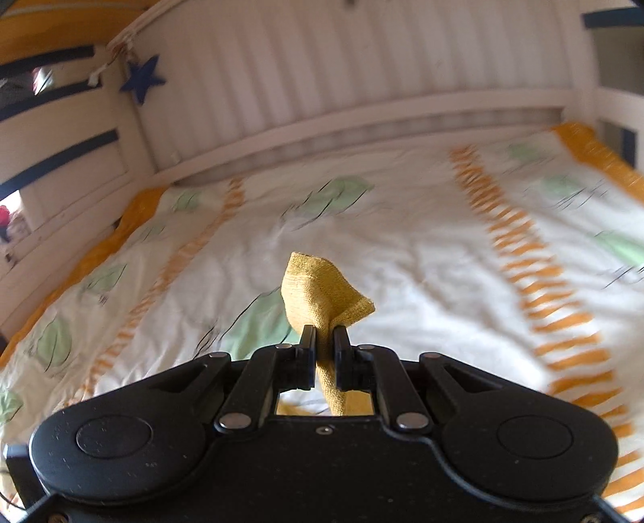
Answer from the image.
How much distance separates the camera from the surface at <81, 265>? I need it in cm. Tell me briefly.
The depth is 82 centimeters.
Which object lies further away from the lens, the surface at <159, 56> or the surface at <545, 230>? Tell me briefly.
It would be the surface at <159, 56>.
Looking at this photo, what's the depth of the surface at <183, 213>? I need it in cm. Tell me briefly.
105 centimeters or so.
